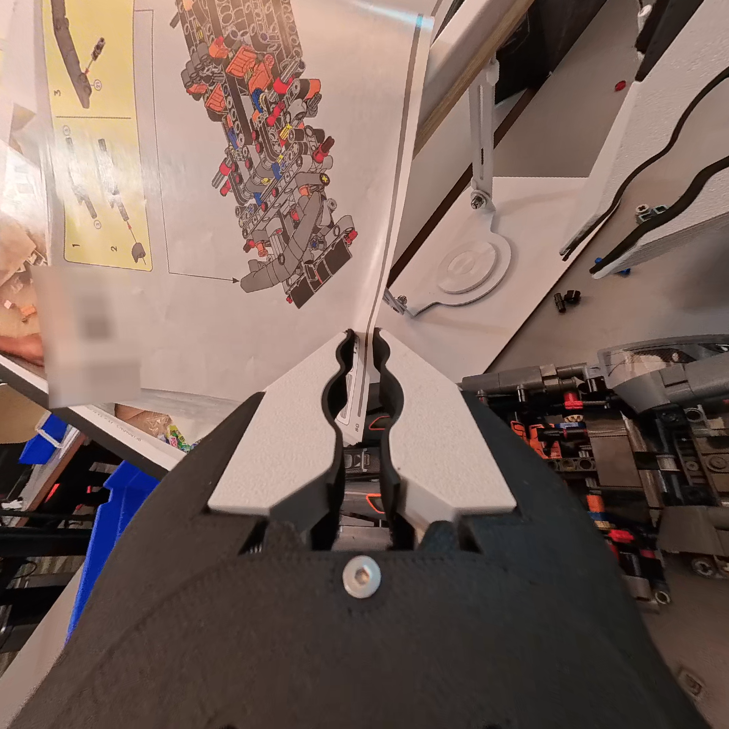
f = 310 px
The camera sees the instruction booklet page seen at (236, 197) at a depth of 15 cm.
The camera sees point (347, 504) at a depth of 18 cm.
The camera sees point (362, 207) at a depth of 14 cm.
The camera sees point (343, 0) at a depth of 12 cm.
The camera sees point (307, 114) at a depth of 13 cm.
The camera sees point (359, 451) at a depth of 19 cm.
